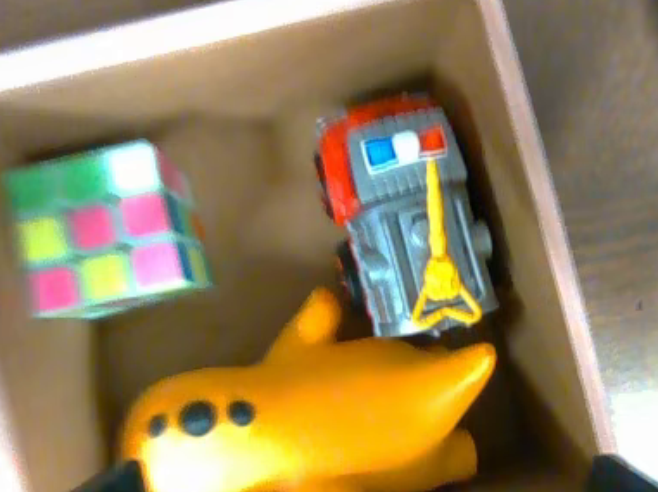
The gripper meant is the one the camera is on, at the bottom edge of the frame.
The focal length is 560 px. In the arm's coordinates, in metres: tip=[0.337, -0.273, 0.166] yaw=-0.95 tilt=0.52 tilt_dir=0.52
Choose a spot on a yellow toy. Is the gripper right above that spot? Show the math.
Yellow toy: at (315, 432)
Where the gripper would land: (352, 399)
Error right in the picture ≈ -0.013 m
Error up in the picture ≈ -0.012 m
Picture right, in the arm's axes = (cos(yaw), sin(yaw)) = (cos(-0.95), sin(-0.95)) = (0.582, -0.813)
Picture up, in the arm's axes = (-sin(yaw), cos(yaw)) = (0.813, 0.582)
Move = error right × picture right + error up × picture up = -0.013 × (0.582, -0.813) + (-0.012) × (0.813, 0.582) = (-0.017, 0.004) m
New position = tip + move = (0.337, -0.273) + (-0.017, 0.004) = (0.320, -0.269) m
Length of the move = √((-0.017)² + 0.004²) = 0.017 m
Lined up (within 0.02 m)? 0.017 < 0.02, so yes
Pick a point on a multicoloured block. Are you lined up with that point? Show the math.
Multicoloured block: at (107, 230)
Where the gripper would land: (352, 399)
Error right in the picture ≈ -0.092 m
Error up in the picture ≈ 0.062 m
Picture right, in the arm's axes = (cos(yaw), sin(yaw)) = (cos(-0.95), sin(-0.95)) = (0.582, -0.813)
Picture up, in the arm's axes = (-sin(yaw), cos(yaw)) = (0.813, 0.582)
Move = error right × picture right + error up × picture up = -0.092 × (0.582, -0.813) + 0.062 × (0.813, 0.582) = (-0.003, 0.111) m
New position = tip + move = (0.337, -0.273) + (-0.003, 0.111) = (0.334, -0.162) m
Length of the move = √((-0.003)² + 0.111²) = 0.111 m
Lined up (within 0.02 m)? 0.111 ≥ 0.02, so no
